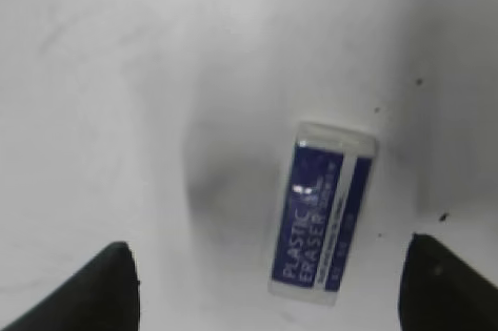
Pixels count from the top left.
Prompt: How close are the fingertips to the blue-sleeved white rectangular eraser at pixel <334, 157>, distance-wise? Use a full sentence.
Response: From the end effector fingertips to the blue-sleeved white rectangular eraser at pixel <334, 157> it is 3.3 cm.

